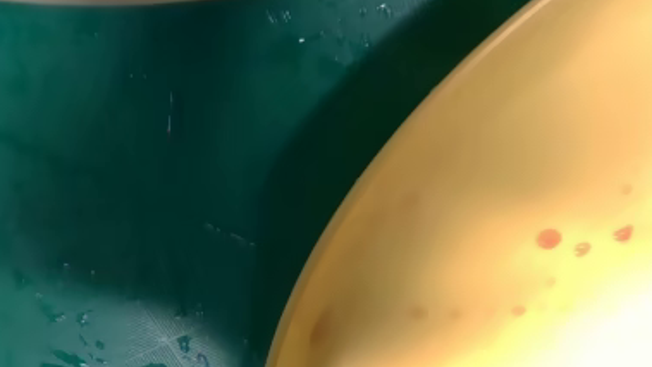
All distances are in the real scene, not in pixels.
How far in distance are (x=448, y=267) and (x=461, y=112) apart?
26 millimetres

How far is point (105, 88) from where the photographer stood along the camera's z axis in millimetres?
82

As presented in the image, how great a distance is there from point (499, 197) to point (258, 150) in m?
0.039

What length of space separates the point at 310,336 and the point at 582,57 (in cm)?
6.1

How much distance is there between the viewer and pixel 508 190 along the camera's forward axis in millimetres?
92

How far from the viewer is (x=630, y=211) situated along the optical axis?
0.095 metres

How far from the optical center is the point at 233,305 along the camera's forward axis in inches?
3.76

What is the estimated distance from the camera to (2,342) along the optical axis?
93mm

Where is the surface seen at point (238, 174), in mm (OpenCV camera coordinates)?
(-14, -1, 89)

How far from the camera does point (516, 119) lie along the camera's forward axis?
89mm

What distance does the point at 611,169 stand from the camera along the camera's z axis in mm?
93

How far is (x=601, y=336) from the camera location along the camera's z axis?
0.336 ft

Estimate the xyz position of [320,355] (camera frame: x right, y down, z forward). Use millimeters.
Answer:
(-1, 30, 97)

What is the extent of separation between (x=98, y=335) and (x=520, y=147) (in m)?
0.077

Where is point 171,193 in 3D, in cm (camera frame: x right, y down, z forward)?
(-2.5, 0.2, 8.8)

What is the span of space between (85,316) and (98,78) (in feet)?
0.136

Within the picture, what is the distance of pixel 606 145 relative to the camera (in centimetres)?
9.2

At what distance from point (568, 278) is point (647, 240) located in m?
0.014
